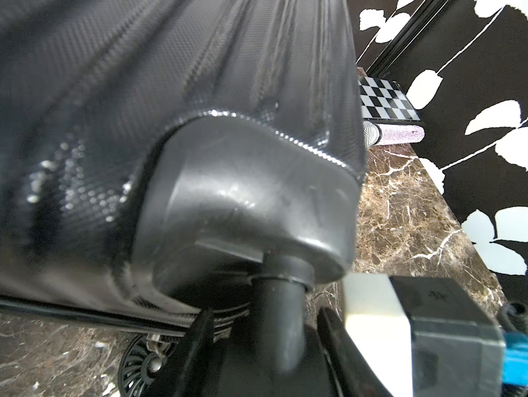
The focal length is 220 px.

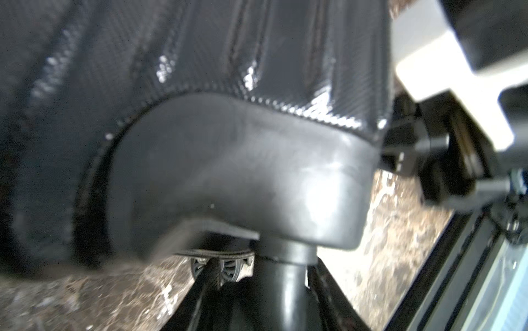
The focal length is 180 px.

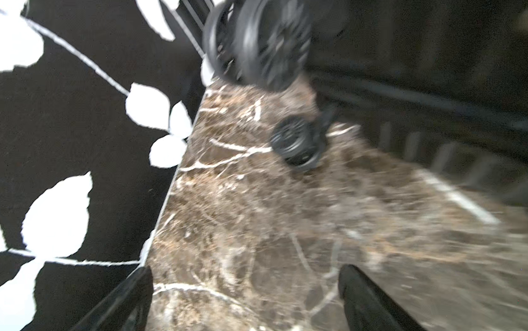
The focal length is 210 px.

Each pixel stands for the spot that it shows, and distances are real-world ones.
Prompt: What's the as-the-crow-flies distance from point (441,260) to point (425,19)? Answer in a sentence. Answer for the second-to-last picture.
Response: Taking depth into account, point (441,260) and point (425,19) are 0.347m apart.

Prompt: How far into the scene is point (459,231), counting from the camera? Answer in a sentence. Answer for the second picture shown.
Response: Measured from the camera, point (459,231) is 0.287m away.

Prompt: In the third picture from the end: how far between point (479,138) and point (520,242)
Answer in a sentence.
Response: The distance of point (479,138) from point (520,242) is about 0.218m.

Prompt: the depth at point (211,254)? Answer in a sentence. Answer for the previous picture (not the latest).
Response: Measured from the camera, point (211,254) is 0.093m away.

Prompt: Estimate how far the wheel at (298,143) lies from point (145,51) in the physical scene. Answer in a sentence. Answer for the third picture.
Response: From point (145,51) to the wheel at (298,143) it is 0.318m.

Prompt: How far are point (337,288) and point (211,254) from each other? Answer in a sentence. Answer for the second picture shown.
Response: A string stretched from point (337,288) to point (211,254) would measure 0.058m.

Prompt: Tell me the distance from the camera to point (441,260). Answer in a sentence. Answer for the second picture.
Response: The distance from the camera to point (441,260) is 0.273m.

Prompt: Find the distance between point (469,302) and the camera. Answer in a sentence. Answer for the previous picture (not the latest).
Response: Point (469,302) sits 0.262m from the camera.

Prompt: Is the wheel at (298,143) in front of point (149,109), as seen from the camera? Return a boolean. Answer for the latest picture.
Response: true

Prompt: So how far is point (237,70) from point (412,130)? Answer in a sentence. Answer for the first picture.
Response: Going straight from point (237,70) to point (412,130) covers 0.573m.

